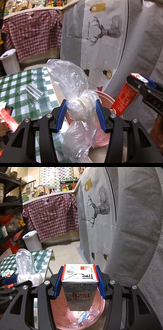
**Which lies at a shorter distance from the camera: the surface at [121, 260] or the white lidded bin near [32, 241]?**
Looks like the surface at [121, 260].

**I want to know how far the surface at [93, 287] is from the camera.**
Close to 89 mm.

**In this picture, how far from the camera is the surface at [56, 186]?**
1199 mm, roughly.

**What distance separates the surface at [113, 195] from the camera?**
193 mm, roughly.

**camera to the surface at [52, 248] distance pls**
Somewhere near 1174 mm.

